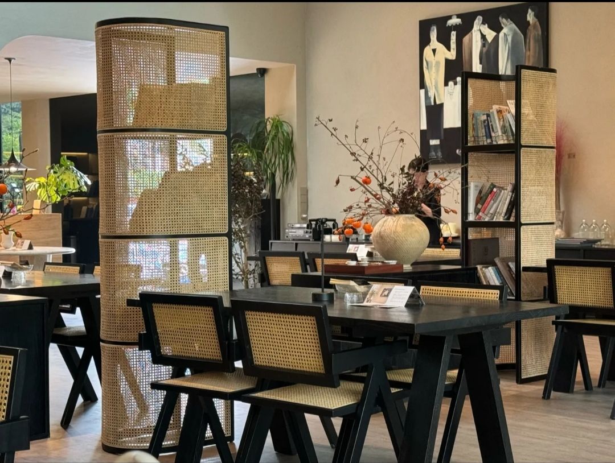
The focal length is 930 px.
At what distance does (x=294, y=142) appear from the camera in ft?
38.2

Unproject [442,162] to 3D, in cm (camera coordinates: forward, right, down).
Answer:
(1030, 149, -77)

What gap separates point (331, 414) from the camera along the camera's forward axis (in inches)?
128

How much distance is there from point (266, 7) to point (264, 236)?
2808 millimetres

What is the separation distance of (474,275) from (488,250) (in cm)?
39

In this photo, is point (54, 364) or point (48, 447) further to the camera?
point (54, 364)

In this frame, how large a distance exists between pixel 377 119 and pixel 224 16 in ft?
7.08

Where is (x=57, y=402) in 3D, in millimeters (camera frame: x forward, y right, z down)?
(5883, -1582, 1085)

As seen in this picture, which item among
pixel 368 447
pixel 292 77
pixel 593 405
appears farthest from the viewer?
pixel 292 77

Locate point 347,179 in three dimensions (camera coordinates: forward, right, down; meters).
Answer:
(11.34, 0.48, -0.63)

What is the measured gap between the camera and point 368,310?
12.1 feet

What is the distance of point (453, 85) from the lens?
1016 centimetres

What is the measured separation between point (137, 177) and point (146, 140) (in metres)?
0.19

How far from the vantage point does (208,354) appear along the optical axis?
3.80 meters

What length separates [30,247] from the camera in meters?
9.69

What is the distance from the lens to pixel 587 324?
5.48 meters

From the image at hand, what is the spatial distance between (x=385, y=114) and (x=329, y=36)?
1.38 m

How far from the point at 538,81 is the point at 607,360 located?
1965 millimetres

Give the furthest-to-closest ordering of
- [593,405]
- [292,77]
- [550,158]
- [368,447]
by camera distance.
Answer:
[292,77] > [550,158] > [593,405] > [368,447]

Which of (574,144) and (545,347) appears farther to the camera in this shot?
(574,144)

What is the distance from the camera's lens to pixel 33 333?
468 cm

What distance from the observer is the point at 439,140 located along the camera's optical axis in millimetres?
10305
